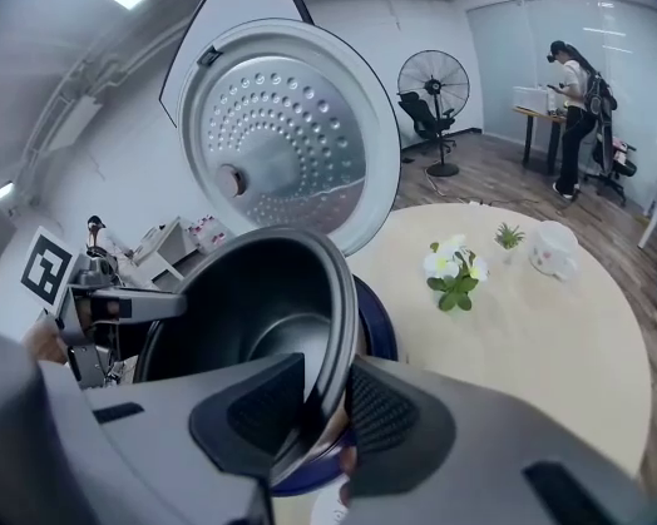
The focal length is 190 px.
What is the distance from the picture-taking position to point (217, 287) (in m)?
0.174

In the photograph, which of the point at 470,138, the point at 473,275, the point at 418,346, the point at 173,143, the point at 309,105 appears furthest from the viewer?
the point at 470,138

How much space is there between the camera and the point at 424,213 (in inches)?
22.76

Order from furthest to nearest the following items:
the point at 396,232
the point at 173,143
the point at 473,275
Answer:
the point at 173,143 → the point at 396,232 → the point at 473,275

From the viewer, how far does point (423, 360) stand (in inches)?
12.13

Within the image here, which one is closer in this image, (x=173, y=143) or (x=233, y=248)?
(x=233, y=248)

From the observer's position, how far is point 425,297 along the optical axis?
392mm

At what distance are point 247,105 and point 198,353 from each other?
24.8 centimetres

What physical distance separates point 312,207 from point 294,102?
0.343 feet

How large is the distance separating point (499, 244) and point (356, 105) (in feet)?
1.458

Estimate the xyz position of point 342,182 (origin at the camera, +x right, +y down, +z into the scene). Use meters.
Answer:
(0.014, -0.075, 0.170)

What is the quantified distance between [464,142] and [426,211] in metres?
3.416

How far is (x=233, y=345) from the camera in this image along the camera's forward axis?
176mm

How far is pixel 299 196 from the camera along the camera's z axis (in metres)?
0.198

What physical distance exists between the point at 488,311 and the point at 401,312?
0.604 ft

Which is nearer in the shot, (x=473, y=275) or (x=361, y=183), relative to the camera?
(x=361, y=183)

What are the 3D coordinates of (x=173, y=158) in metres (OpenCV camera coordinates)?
(-2.202, -1.487, 2.044)

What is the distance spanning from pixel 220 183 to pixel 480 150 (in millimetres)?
3533

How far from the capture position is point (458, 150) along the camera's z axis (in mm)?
2360

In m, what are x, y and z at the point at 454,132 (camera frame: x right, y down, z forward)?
(2.319, -2.405, 2.696)

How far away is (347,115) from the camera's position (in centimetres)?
12.4

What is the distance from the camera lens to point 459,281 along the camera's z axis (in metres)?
0.261

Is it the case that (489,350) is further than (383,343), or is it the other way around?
(489,350)
